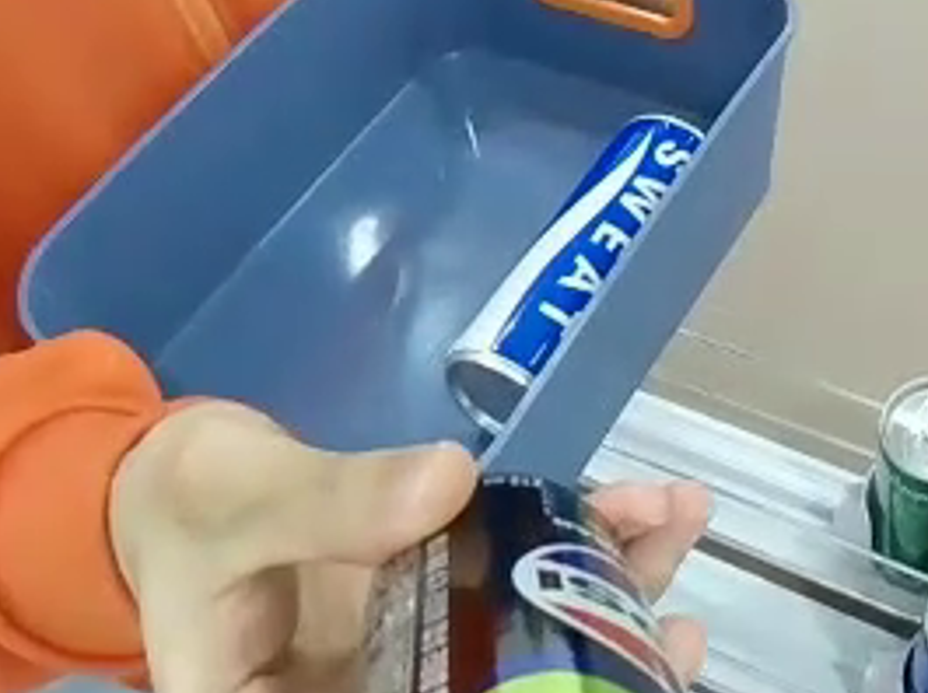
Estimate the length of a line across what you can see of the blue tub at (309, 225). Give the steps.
Actual size ≈ 21.4 cm
Edges: (202, 85), (717, 269)
Apparent size = √((717 − 202)² + (269 − 85)²) = 547 px
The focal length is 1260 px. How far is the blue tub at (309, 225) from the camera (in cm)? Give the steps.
Distance from the camera = focal length × actual size ÷ apparent size = 1260 × 21.4 ÷ 547 = 49.3 cm
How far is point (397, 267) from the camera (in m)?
0.526
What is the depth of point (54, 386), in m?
0.372
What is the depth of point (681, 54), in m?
0.513
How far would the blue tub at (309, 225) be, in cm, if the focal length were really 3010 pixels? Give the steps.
Distance from the camera = focal length × actual size ÷ apparent size = 3010 × 21.4 ÷ 547 = 117.8 cm
